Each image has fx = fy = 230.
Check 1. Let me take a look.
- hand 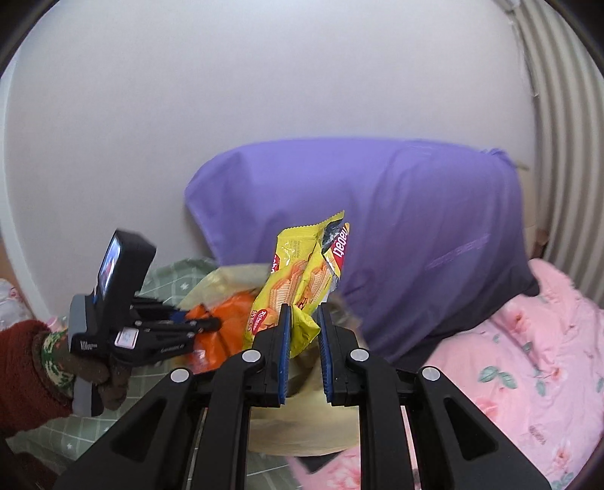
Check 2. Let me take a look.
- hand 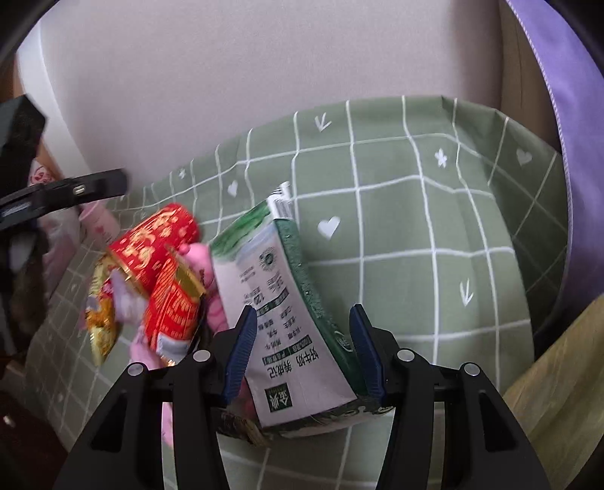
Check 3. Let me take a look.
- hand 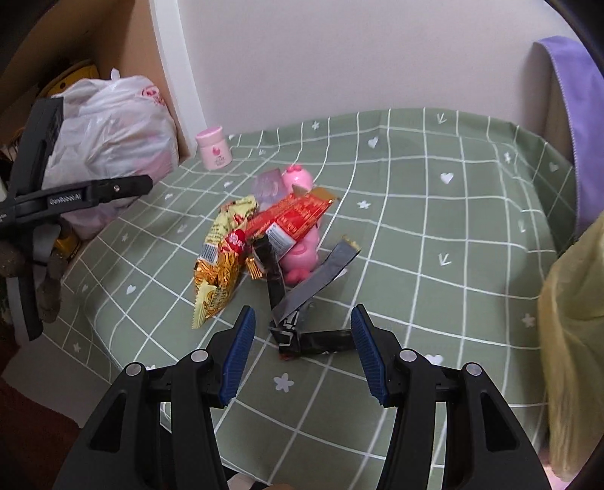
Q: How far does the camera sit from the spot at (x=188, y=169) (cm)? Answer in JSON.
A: {"value_cm": 37.4}
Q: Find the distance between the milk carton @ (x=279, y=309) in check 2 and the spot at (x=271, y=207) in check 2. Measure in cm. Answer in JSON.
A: {"value_cm": 6.5}
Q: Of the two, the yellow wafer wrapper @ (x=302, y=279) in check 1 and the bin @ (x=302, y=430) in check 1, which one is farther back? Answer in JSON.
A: {"value": "bin"}
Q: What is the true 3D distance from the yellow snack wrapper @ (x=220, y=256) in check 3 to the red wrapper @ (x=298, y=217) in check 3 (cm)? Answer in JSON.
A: {"value_cm": 6.9}
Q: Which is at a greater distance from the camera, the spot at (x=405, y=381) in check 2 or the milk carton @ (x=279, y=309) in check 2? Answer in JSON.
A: {"value": "milk carton @ (x=279, y=309) in check 2"}
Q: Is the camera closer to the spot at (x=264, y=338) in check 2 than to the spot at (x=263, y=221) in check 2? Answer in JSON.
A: {"value": true}
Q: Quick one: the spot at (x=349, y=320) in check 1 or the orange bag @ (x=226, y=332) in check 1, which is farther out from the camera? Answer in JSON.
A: {"value": "orange bag @ (x=226, y=332) in check 1"}
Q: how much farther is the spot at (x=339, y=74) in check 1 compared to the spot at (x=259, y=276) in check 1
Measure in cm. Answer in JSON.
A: {"value_cm": 11.9}
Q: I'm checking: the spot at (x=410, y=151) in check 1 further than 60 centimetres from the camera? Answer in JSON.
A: {"value": false}
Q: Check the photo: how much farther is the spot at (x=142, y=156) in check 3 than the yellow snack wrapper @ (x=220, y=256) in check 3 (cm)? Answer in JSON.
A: {"value_cm": 12.1}
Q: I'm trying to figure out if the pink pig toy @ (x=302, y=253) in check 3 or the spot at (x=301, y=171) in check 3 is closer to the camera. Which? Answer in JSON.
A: {"value": "pink pig toy @ (x=302, y=253) in check 3"}
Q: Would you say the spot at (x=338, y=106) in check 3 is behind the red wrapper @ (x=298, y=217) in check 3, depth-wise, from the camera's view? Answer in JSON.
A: {"value": true}
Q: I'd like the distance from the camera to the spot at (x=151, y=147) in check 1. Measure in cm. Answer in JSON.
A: {"value_cm": 36.3}
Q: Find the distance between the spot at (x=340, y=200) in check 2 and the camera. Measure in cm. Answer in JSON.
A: {"value_cm": 15.9}
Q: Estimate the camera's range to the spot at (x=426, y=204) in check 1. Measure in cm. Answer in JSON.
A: {"value_cm": 44.2}
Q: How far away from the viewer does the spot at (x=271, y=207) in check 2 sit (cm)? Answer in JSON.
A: {"value_cm": 14.5}
